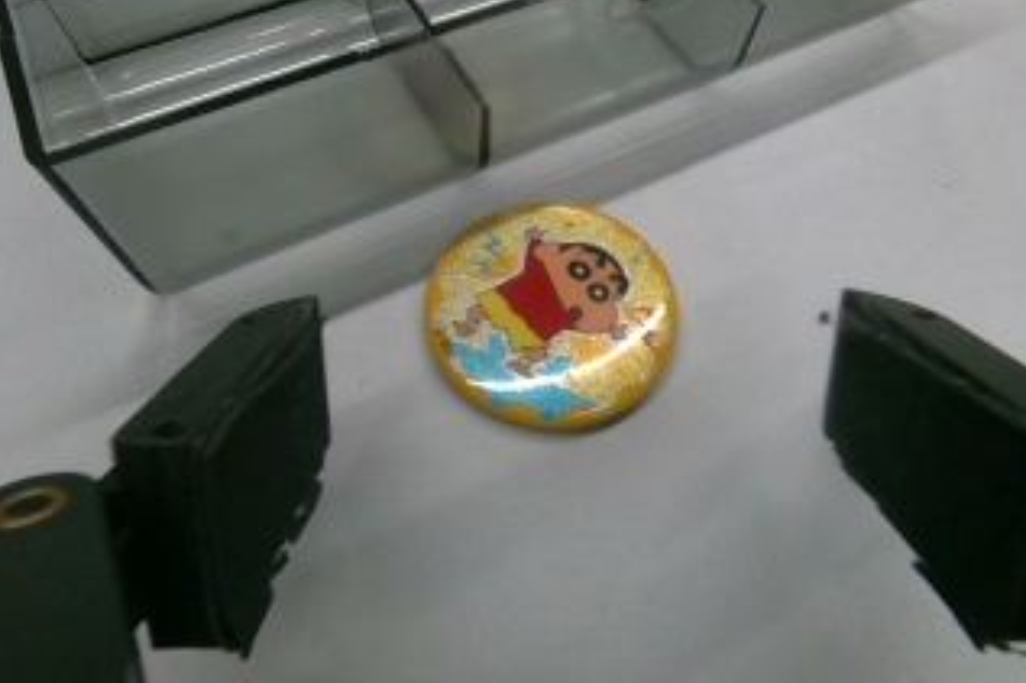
How far away does the round badge at pixel (548, 302) sit from the point where this was shot in inches? A rough figure will do. Just the number.
5
4 inches: is the round badge at pixel (548, 302) wider than that? Answer yes or no.
no
